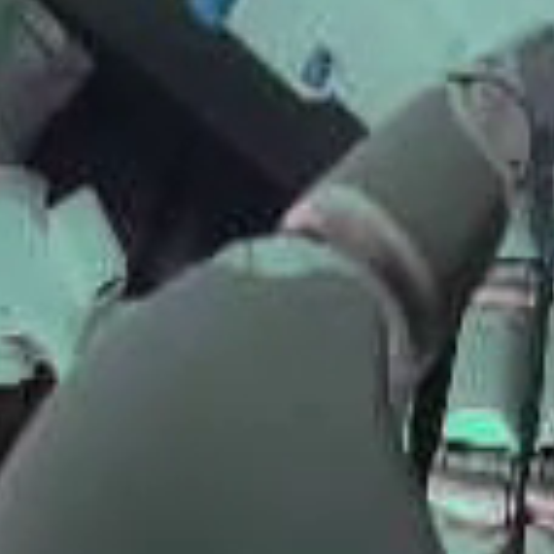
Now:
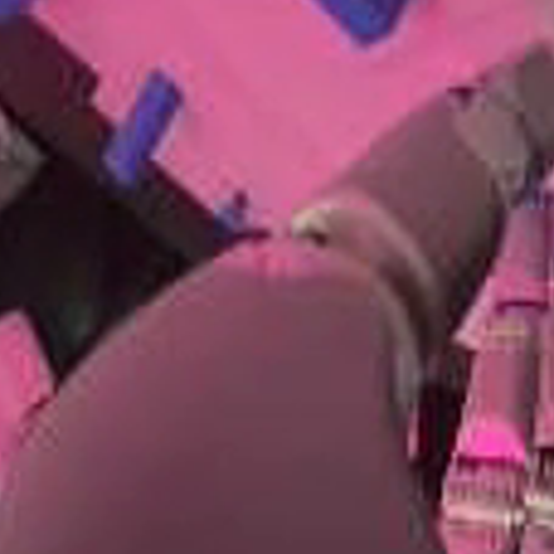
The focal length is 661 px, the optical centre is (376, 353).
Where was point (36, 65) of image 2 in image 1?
out of view
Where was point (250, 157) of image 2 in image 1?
out of view
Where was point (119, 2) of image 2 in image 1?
out of view
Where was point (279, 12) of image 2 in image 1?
out of view
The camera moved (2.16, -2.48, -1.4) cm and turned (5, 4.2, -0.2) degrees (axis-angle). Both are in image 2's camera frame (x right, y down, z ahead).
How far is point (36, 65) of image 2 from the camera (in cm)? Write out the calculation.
In image 1: out of view, so can't triangulate
Depth ≈ 39.5 cm
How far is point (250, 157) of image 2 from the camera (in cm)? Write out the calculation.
In image 1: out of view, so can't triangulate
Depth ≈ 26.9 cm
